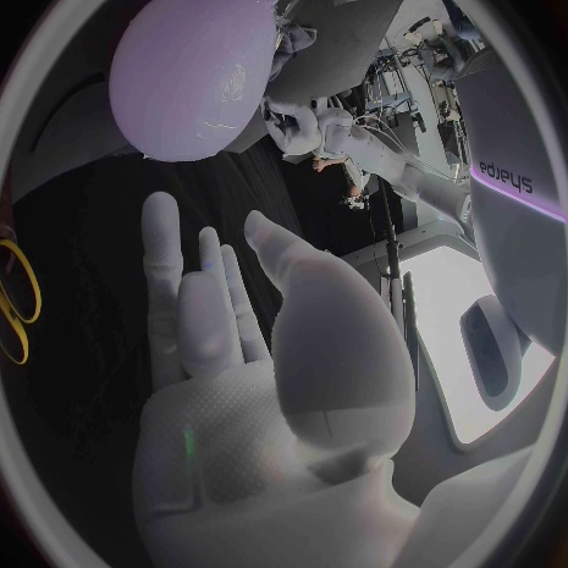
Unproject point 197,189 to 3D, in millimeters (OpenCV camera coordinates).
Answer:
(-500, -441, 810)

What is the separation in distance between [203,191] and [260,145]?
1752 millimetres

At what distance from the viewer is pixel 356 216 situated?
9.064ft

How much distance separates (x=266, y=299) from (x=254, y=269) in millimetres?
236

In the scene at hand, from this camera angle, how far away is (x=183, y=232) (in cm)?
68.3

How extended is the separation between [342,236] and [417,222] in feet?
4.895

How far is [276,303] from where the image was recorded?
1.515 meters

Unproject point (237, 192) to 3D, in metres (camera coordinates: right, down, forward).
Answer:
(-0.377, -0.607, 1.236)

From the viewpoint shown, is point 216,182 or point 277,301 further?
point 277,301

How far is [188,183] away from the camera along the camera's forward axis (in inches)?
29.64

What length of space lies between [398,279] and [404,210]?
8.692 feet

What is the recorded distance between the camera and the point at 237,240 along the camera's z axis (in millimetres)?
1120

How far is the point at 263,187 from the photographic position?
5.924 feet

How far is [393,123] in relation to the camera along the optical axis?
1.004 meters

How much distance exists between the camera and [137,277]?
0.442m

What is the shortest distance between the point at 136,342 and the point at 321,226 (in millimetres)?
3088

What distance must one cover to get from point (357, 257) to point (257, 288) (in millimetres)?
2246

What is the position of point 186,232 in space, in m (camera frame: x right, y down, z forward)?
(-0.477, -0.203, 0.701)

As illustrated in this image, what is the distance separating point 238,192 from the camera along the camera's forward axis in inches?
49.42
